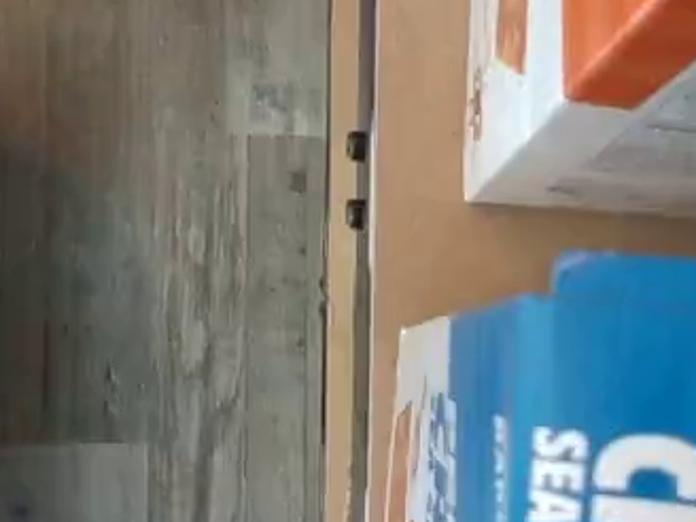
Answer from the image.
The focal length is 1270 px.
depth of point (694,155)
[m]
0.232 metres
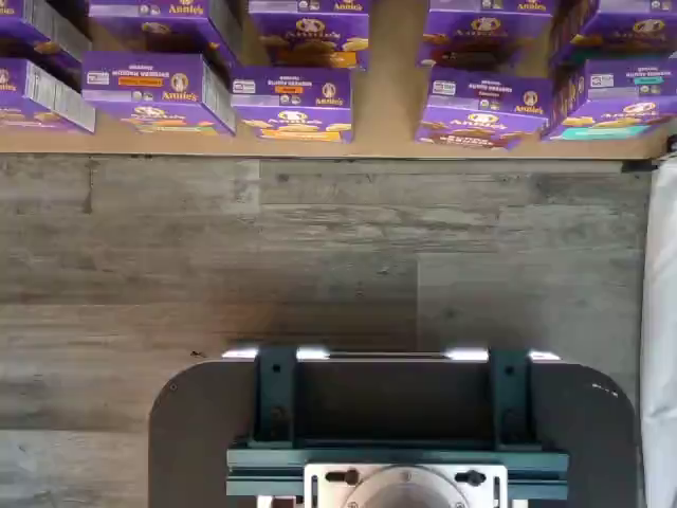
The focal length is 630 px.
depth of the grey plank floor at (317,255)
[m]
1.006 metres
